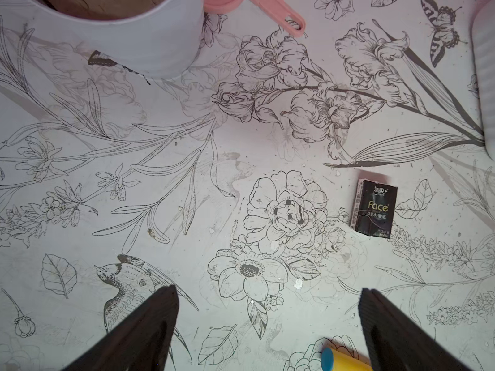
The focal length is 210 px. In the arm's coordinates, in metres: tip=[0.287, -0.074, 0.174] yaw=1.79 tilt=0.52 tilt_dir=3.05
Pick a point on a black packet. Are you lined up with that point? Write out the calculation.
Black packet: at (371, 222)
Going straight down, the gripper lands at: (248, 229)
Gap right in the image ≈ 0.146 m
Gap up in the image ≈ 0.007 m
Image right, in the arm's axes = (cos(yaw), sin(yaw)) = (cos(1.79), sin(1.79)) = (-0.217, 0.976)
Image up, in the arm's axes = (-sin(yaw), cos(yaw)) = (-0.976, -0.217)
Move = gap right × image right + gap up × image up = 0.146 × (-0.217, 0.976) + 0.007 × (-0.976, -0.217) = (-0.039, 0.141) m
Target = tip + move = (0.287, -0.074) + (-0.039, 0.141) = (0.248, 0.067) m
Distance to move = √((-0.039)² + 0.141²) = 0.146 m
Lined up (within 0.02 m)? 0.146 ≥ 0.02, so no
